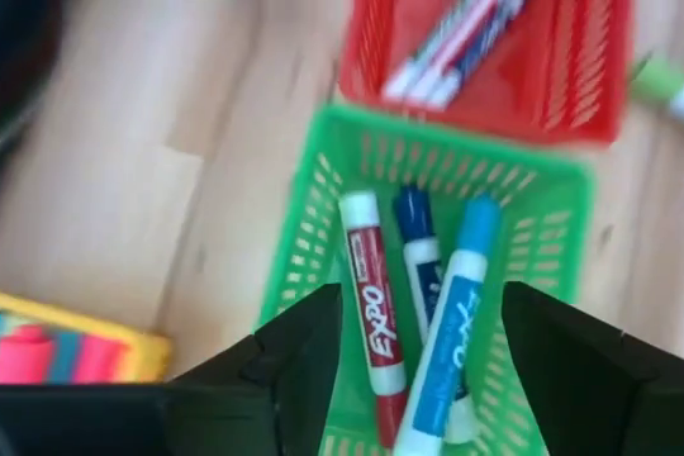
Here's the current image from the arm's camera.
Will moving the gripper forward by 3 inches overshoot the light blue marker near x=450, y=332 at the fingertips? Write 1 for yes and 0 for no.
1

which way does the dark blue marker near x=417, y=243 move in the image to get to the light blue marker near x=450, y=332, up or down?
down

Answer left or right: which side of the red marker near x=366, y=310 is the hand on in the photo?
right

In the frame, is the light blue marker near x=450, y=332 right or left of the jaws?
right

